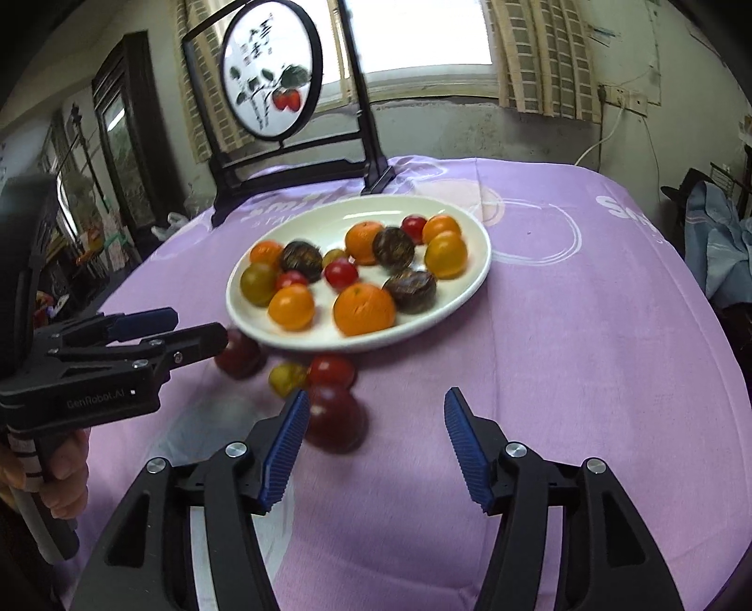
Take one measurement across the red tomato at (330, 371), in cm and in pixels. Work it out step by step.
True size ≈ 3.2 cm
Edges: (309, 369), (356, 374)
Apparent size = sqrt((356 - 309)^2 + (374 - 369)^2) = 47 px
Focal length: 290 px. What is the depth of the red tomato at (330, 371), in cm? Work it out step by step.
Distance = focal length * true size / apparent size = 290 * 3.2 / 47 = 19.7 cm
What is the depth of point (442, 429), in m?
0.163
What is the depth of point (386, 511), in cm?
13.3
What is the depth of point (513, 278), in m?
0.240
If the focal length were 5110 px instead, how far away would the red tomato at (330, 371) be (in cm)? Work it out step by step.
Distance = focal length * true size / apparent size = 5110 * 3.2 / 47 = 347.9 cm
